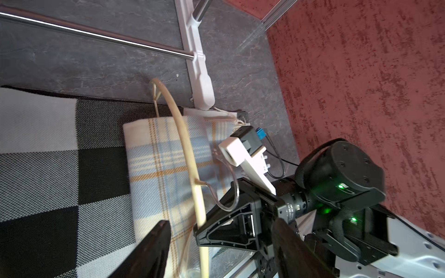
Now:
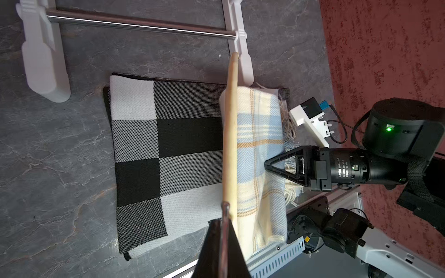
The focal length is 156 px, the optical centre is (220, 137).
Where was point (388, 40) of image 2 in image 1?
[324, 74]
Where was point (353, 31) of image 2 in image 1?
[296, 66]
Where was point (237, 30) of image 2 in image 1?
[195, 51]
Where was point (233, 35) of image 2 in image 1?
[191, 55]
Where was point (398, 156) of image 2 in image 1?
moved
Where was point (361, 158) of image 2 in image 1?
moved
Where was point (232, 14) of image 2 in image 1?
[189, 36]
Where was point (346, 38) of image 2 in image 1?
[292, 71]
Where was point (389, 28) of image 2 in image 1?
[323, 65]
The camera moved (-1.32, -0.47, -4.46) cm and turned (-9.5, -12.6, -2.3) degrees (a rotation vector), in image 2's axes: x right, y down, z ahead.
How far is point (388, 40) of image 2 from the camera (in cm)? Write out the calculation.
Same point in image 1: (324, 74)
Lens distortion: small, but non-square pixels can throw off triangulation
Depth ≈ 48.1 cm
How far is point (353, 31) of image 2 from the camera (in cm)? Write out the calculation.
Same point in image 1: (296, 66)
Lens distortion: small, but non-square pixels can throw off triangulation
Depth ≈ 55.2 cm
